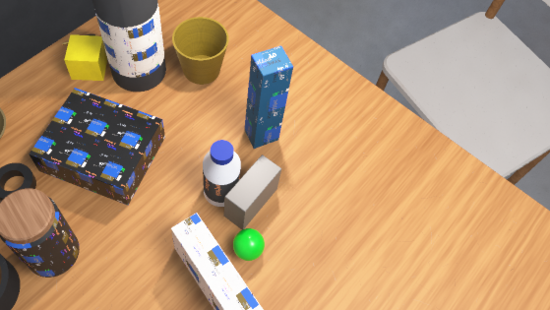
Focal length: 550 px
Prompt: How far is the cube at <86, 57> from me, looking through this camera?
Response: about 83.3cm

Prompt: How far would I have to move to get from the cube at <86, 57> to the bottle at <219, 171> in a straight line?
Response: about 30.5cm

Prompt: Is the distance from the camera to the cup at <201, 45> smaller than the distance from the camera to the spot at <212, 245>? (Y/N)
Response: N

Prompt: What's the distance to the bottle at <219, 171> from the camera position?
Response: about 70.9cm

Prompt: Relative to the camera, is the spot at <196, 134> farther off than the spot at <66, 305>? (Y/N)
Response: Y

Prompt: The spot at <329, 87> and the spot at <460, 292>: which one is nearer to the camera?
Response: the spot at <460, 292>

